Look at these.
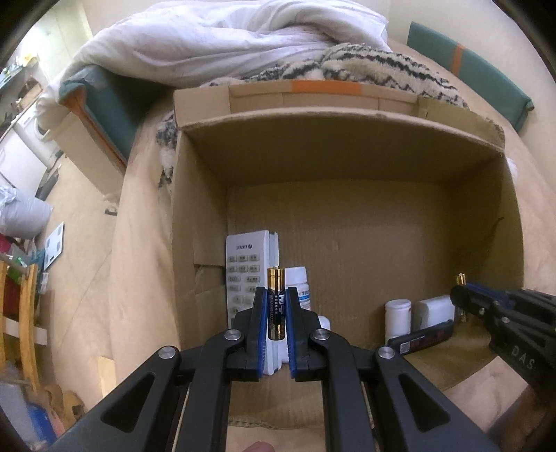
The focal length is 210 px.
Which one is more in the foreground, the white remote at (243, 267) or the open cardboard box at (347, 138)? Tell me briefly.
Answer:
Closer: the open cardboard box
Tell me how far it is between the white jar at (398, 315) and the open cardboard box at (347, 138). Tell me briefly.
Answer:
About 6.2 inches, straight-line.
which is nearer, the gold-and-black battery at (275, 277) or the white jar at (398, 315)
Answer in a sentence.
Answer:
That's the gold-and-black battery.
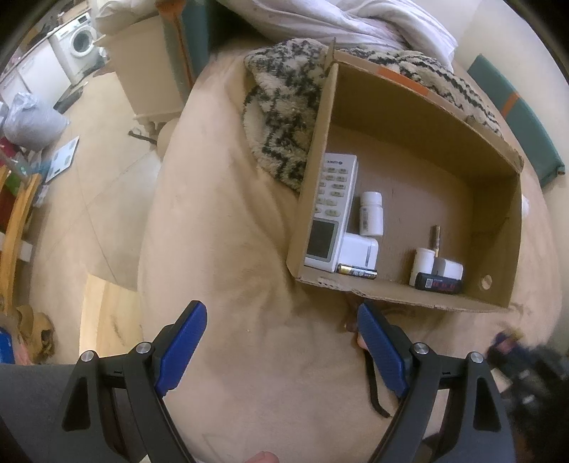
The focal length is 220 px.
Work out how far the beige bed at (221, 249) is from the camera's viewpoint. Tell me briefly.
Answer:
8.9 inches from the camera.
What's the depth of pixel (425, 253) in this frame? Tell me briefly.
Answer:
Somewhere near 8.7 inches.
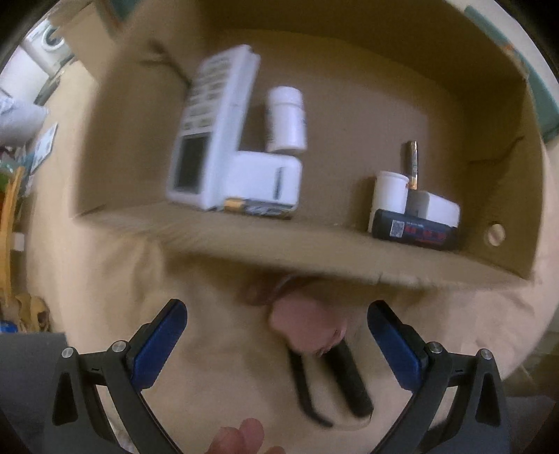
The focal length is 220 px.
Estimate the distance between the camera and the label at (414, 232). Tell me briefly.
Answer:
Roughly 5.0 inches.
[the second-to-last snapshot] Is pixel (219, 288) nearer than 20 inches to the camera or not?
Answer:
Yes.
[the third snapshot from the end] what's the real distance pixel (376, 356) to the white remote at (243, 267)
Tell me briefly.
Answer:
About 5.2 inches apart.
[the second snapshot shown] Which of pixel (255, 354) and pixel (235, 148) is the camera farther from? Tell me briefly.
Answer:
Pixel (235, 148), I'd say.
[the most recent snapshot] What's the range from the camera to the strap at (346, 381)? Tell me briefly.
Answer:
Estimated at 5.1 inches.
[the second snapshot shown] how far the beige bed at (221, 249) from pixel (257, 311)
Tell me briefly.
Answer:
About 2.9 inches apart.
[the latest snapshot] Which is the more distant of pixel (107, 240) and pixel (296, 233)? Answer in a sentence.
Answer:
Pixel (107, 240) is farther.
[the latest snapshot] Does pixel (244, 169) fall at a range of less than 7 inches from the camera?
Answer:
Yes.
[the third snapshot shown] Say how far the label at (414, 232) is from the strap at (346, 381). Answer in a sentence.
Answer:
I'd say 4.7 inches.
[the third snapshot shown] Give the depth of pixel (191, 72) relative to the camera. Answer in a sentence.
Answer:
Its depth is about 4.7 inches.
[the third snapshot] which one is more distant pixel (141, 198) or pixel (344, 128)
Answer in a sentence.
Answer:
Pixel (344, 128) is more distant.
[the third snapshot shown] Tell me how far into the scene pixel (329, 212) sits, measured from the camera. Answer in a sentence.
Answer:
Its depth is about 6.1 inches.
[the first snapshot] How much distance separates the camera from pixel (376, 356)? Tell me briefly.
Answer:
2.5 inches.
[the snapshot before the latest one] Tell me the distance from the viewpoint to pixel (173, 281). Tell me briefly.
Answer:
Close to 8.3 inches.
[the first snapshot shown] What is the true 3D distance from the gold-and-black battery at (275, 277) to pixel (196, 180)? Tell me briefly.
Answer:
Approximately 3.2 inches.
